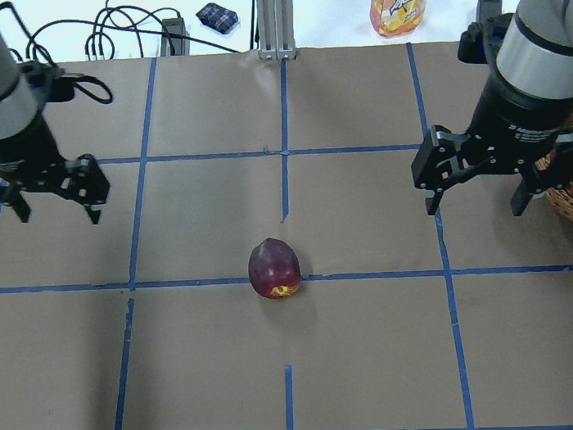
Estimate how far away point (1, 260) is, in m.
0.93
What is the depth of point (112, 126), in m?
1.03
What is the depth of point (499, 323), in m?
0.83
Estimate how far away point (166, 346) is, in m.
0.85
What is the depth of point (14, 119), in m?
0.55
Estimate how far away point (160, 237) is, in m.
0.93
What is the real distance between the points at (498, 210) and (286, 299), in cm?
36.9
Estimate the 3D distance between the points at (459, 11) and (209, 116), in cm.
60.3
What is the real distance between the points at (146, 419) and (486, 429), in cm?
46.9
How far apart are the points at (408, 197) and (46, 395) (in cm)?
63.7
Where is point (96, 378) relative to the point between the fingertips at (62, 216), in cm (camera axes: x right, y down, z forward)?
0.9, 22.3, 10.8
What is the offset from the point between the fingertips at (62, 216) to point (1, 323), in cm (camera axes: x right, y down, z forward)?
-15.0, 14.4, 15.1
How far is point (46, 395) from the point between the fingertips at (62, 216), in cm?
27.4
